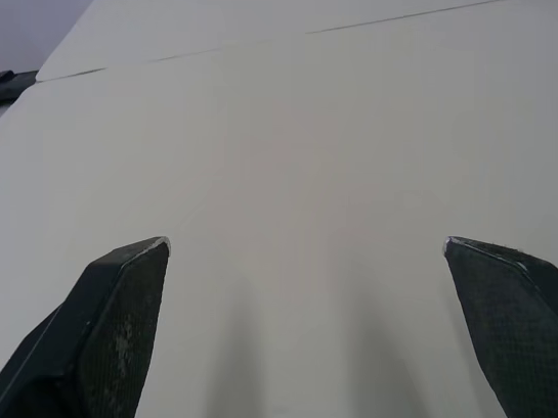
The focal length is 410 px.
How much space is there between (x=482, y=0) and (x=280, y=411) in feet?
1.058

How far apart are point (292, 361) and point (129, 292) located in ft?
0.257

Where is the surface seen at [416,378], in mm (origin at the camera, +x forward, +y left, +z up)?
(122, -41, -51)

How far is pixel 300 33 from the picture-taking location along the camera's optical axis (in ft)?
1.068

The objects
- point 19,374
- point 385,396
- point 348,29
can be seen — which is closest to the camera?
point 19,374

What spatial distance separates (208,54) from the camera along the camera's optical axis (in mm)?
331

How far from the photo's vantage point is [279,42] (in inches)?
12.69

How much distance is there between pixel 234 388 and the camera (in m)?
0.131

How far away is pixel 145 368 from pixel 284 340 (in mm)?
67

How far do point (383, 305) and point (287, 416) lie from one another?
0.160ft

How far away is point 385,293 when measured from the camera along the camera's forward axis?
0.470 feet

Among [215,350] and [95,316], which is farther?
[215,350]

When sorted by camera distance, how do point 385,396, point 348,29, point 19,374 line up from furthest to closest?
point 348,29 > point 385,396 > point 19,374

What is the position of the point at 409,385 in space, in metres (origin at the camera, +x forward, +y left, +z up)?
(0.121, -0.039, -0.053)

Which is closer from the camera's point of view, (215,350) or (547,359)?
(547,359)

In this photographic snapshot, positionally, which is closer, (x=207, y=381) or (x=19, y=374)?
(x=19, y=374)

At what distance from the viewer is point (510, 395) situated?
7.4 cm

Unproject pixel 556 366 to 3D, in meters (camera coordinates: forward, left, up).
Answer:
(0.063, -0.043, -0.024)

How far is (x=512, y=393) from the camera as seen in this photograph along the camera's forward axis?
0.242 ft

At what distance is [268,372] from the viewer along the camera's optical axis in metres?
0.133

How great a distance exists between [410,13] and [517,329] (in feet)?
0.993

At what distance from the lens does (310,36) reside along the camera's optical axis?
31.9 cm
